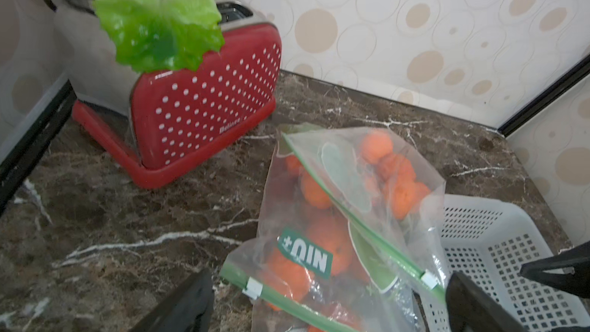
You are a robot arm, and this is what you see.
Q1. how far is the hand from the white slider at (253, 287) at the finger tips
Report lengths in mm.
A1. 152 mm

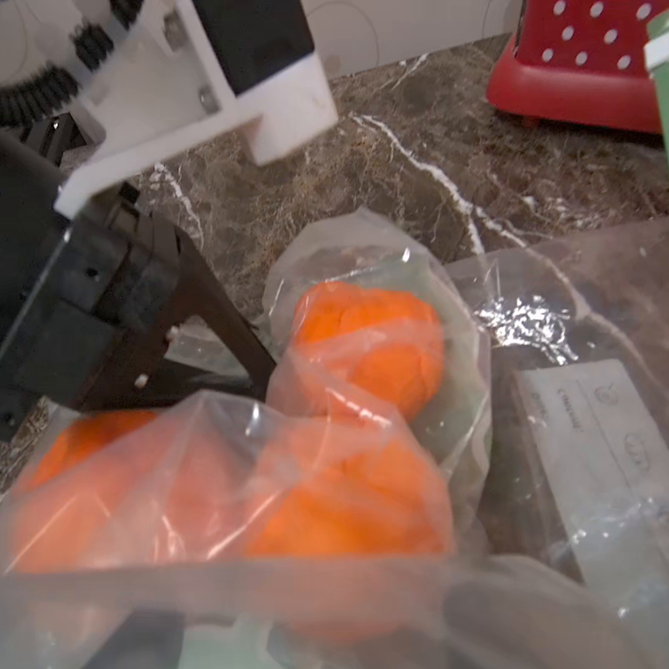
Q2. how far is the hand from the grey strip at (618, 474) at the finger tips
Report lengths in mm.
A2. 147 mm

